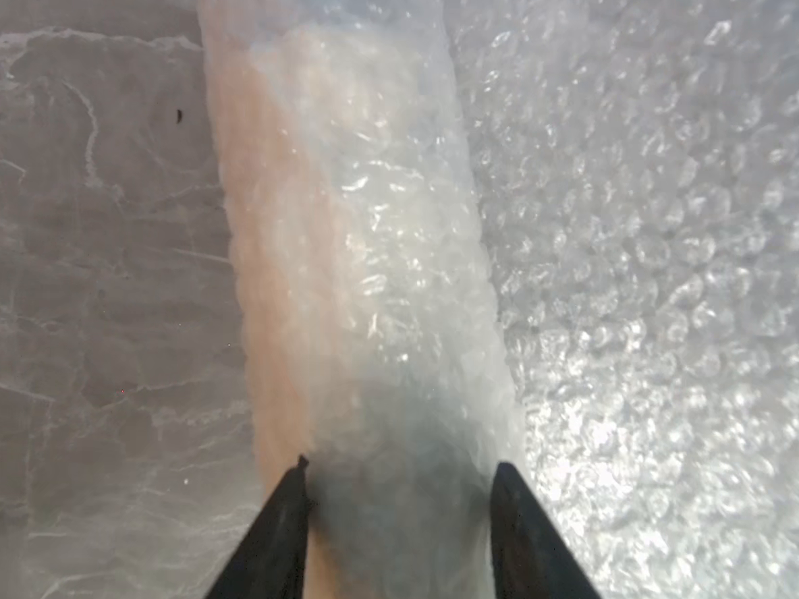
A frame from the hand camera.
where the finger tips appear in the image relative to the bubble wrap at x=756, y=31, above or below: Below
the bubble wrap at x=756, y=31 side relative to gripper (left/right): Right
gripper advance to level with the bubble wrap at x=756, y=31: 7.8 centimetres
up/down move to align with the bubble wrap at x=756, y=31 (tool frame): 7.8 centimetres up
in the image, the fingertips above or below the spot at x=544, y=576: Above
